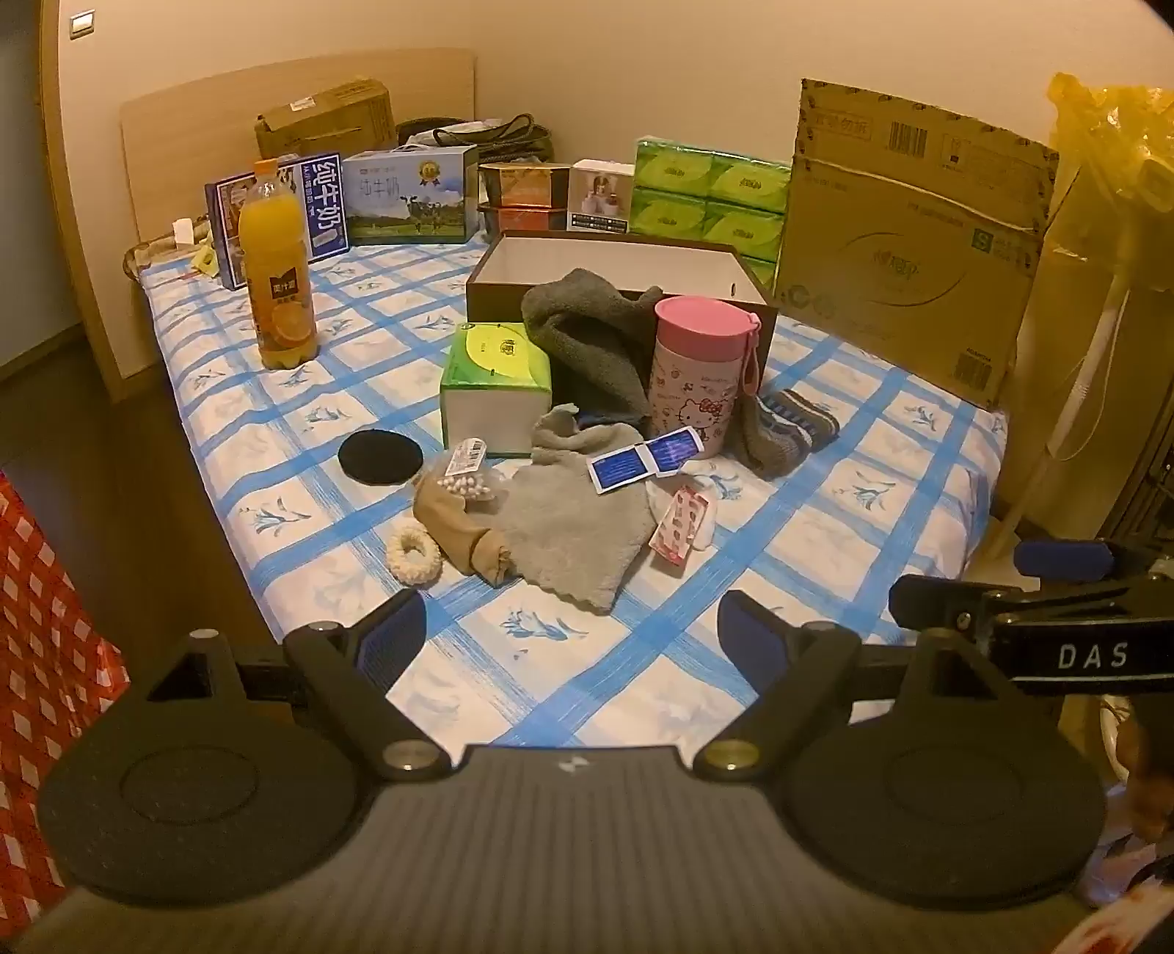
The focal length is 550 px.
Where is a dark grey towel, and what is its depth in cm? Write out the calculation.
Pixel: (596, 336)
Endpoints: (580, 409), (595, 274)
Apparent size = sqrt((595 - 580)**2 + (409 - 274)**2) = 136 px
Actual size ~ 13.6 cm
Distance = focal length * actual size / apparent size = 550 * 13.6 / 136 = 55.0 cm
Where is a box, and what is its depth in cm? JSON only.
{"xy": [915, 210], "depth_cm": 58.7}
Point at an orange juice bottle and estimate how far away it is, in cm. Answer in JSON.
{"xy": [271, 227], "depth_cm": 54.6}
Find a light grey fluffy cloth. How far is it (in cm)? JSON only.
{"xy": [572, 541], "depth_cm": 41.6}
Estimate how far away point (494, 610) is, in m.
0.378
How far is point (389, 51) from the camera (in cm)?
145.2
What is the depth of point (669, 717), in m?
0.314
